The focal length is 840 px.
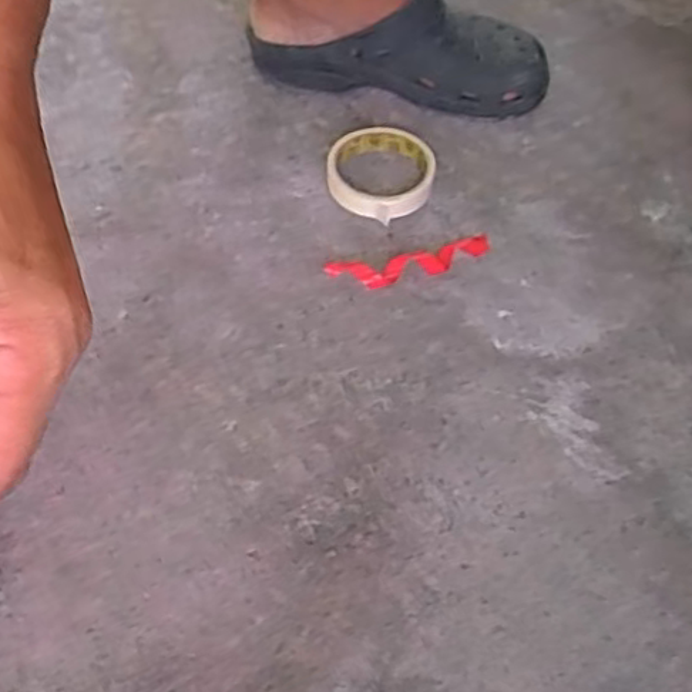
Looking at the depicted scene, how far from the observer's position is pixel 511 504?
54.4cm

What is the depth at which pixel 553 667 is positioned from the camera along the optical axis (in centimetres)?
48.0

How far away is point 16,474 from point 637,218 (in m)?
0.604

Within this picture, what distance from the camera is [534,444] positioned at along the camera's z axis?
22.72 inches

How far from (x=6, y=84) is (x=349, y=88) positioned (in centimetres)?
60.0

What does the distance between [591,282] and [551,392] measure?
0.118 metres

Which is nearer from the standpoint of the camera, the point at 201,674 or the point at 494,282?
the point at 201,674

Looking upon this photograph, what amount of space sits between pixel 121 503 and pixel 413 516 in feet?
0.612

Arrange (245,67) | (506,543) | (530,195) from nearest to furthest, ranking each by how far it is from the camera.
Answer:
(506,543) → (530,195) → (245,67)

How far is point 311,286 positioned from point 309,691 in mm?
307

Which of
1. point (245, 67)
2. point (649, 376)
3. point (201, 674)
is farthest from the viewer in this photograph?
point (245, 67)

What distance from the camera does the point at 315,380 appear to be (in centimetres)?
59.4

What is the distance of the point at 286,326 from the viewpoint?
2.057ft

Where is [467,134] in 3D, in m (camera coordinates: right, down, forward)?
(0.110, -0.191, 0.784)

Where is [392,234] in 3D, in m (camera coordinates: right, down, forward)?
(0.038, -0.091, 0.699)

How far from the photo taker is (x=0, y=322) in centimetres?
22.7

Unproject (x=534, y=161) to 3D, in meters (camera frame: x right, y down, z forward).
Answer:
(0.168, -0.163, 0.768)

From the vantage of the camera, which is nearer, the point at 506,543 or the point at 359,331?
the point at 506,543

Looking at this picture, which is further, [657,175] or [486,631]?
[657,175]

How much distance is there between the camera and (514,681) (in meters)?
0.473

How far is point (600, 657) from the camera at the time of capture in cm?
48.3

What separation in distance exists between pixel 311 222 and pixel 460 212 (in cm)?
12.6

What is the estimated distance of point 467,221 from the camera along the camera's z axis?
0.710 meters
